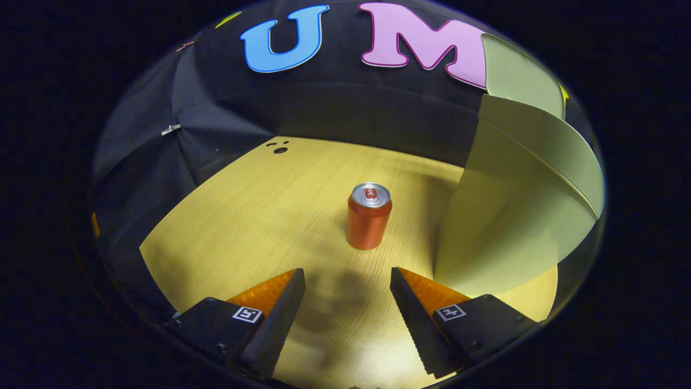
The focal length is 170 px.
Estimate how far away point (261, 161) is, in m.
0.525
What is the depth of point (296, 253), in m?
0.282
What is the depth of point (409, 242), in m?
0.296
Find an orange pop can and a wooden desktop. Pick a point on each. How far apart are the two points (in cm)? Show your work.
Orange pop can: at (368, 216), depth ≈ 22.8 cm
Wooden desktop: at (259, 227), depth ≈ 32.2 cm
Offset across the image ≈ 21.1 cm
Depth offset = 32.2 - 22.8 = 9.4 cm
Distance = √(offset across the image² + depth offset²) = √(21.1² + 9.4²) = 23.1 cm
